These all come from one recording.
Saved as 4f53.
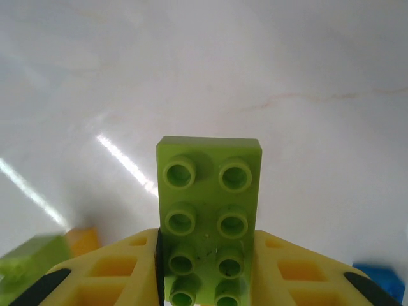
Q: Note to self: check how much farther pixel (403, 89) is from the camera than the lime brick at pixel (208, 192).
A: 10.2cm
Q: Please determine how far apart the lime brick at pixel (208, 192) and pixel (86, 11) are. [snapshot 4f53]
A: 21.4cm
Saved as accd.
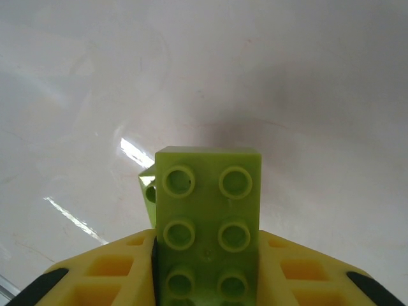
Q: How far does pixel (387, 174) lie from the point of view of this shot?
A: 13.8cm
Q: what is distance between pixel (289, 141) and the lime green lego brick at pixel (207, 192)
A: 8.7cm
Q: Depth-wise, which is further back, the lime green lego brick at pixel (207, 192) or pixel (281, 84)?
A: pixel (281, 84)
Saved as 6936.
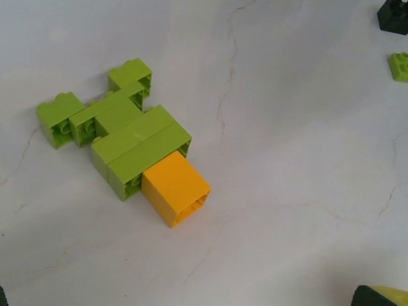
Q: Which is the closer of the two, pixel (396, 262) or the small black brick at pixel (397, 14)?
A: pixel (396, 262)
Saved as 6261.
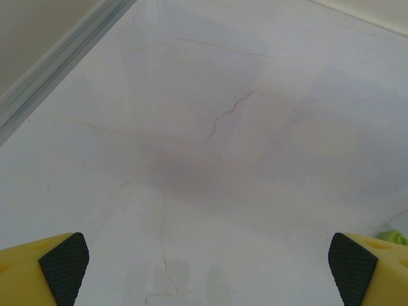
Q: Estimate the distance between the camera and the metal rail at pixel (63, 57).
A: 30.6cm
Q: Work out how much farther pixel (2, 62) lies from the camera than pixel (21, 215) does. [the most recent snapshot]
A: 6.8cm
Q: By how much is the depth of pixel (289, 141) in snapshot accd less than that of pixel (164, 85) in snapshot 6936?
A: 17.9cm
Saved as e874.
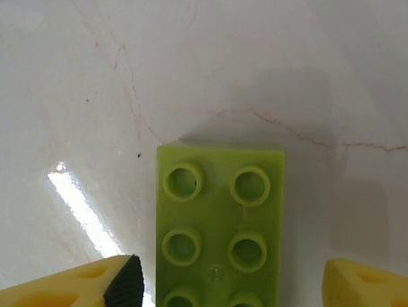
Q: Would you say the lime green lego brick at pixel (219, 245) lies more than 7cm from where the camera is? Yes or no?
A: yes
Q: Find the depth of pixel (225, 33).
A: 10.0cm
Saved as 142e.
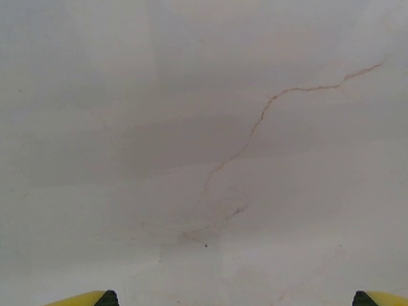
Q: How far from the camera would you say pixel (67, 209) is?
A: 18.7cm
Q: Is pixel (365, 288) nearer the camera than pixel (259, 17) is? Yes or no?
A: yes
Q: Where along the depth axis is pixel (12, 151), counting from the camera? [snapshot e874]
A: 11.8cm
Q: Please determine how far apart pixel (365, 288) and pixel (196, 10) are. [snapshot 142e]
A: 17.6cm
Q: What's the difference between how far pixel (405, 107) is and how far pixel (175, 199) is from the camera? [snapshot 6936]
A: 13.7cm
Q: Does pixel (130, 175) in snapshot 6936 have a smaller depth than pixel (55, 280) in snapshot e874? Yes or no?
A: no
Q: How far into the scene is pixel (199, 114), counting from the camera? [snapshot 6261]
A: 28.5cm
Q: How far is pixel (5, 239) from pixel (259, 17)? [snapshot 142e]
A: 17.7cm
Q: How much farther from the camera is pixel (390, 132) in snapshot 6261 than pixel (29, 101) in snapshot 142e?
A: 10.5cm
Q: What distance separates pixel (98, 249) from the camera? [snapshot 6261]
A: 21.4cm
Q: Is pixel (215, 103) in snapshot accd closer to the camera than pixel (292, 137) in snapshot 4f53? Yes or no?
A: yes
